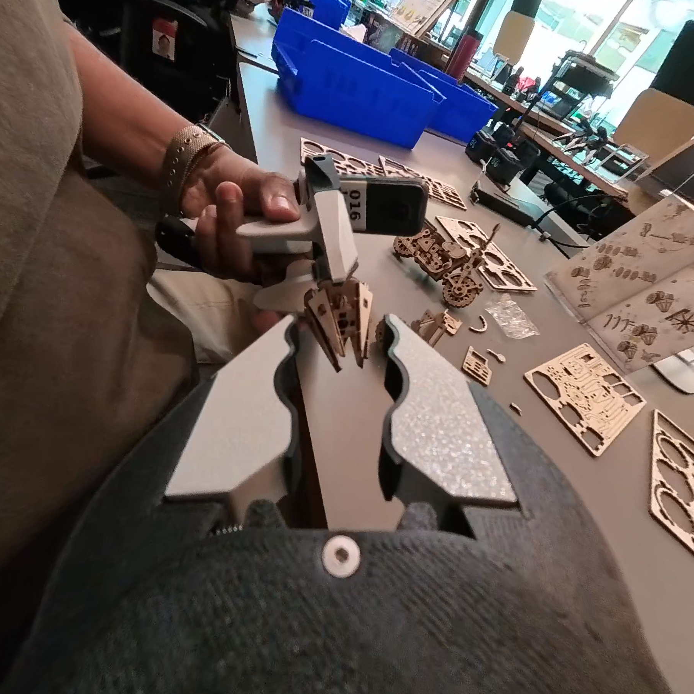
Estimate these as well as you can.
Do you think the point at column 39, row 242 or the point at column 450, row 524 is closer to the camera? the point at column 450, row 524
At what distance from the camera does the point at column 650, row 550 appear? 9.5 inches
closer one? the point at column 679, row 289 / the point at column 635, row 65 the point at column 679, row 289
Find the depth of the point at column 418, row 225. 10.2 inches
